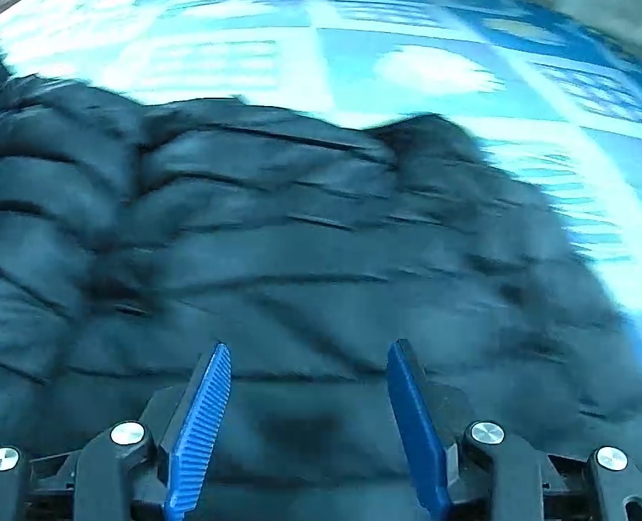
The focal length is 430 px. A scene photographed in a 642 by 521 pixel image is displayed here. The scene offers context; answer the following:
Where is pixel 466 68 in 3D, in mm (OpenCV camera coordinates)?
(163, -212, 429)

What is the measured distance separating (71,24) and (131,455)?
2.439ft

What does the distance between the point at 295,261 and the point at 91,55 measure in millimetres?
445

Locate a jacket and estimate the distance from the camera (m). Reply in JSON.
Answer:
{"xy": [309, 241], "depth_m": 0.194}

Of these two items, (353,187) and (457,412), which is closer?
(457,412)

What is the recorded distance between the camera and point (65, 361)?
0.15 m

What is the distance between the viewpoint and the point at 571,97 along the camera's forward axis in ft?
1.34

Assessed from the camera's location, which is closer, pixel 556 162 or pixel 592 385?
pixel 592 385

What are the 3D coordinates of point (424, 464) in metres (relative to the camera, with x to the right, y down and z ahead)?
(0.021, 0.040, 0.078)

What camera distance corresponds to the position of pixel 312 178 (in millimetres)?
227

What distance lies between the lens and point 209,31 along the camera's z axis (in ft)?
1.58

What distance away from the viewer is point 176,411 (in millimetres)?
84

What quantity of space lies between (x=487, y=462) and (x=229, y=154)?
0.703ft

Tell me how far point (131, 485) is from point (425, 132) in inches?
9.69

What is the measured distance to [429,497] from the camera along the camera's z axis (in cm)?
7.1

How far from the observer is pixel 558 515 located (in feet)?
0.21

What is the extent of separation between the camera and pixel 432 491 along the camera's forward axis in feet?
0.23

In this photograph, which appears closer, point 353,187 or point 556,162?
point 353,187
